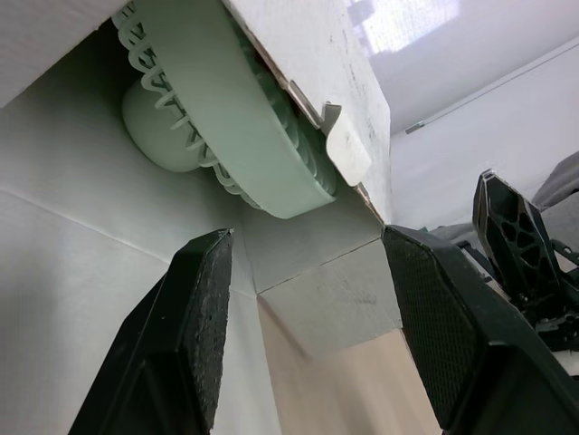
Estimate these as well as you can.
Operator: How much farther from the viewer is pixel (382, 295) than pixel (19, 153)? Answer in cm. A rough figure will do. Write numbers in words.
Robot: ten centimetres
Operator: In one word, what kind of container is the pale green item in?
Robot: Box
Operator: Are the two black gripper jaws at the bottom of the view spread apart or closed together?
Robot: spread apart
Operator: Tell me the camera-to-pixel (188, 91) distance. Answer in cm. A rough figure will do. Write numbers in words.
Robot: eleven centimetres
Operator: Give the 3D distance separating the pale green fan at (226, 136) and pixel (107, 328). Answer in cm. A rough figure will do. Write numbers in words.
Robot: seven centimetres
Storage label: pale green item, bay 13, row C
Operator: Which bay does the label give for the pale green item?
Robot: bay 13
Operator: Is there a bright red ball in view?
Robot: No, there is no bright red ball in view.
